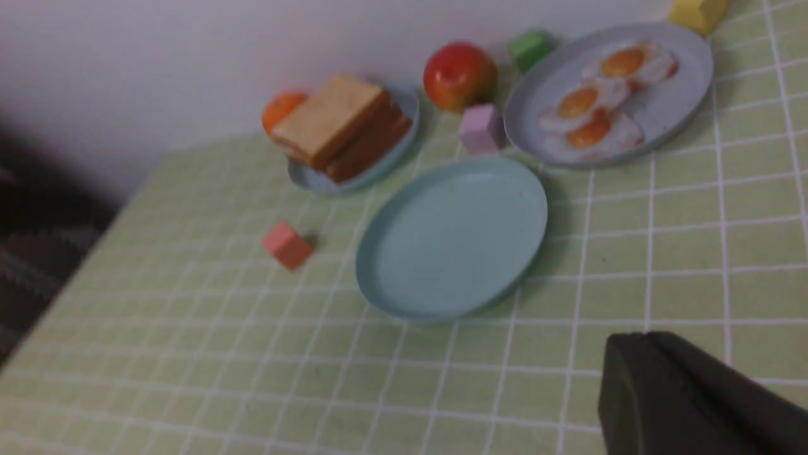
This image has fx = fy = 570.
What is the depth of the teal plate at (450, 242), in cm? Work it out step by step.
Physical size ≈ 18.7 cm
Edge pixels: (358, 285), (545, 197)
Apparent size = √((545 - 358)² + (285 - 197)²) = 207 px
Depth = focal length · physical size / apparent size = 570 · 18.7 / 207 = 51.5 cm
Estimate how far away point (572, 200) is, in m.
0.490
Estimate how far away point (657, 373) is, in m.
0.094
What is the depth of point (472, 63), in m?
0.586
